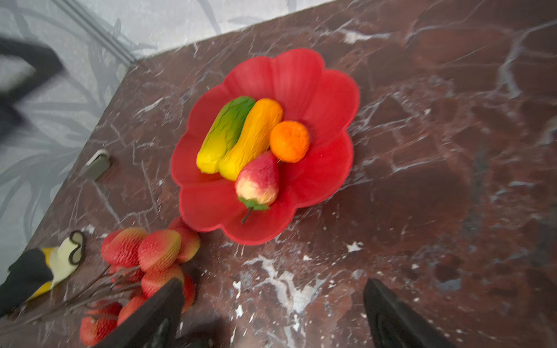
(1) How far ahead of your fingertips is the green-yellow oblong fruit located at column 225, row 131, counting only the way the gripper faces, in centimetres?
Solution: 20.8 cm
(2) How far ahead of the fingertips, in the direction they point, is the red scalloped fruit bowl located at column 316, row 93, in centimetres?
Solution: 21.4 cm
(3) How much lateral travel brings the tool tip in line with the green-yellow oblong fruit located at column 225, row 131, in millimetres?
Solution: left 61 mm
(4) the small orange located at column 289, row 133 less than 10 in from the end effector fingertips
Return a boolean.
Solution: true
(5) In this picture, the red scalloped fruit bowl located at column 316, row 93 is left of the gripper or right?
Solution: right
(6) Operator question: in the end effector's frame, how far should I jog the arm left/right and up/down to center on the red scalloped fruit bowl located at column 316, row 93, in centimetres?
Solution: right 6.2 cm, up 6.1 cm
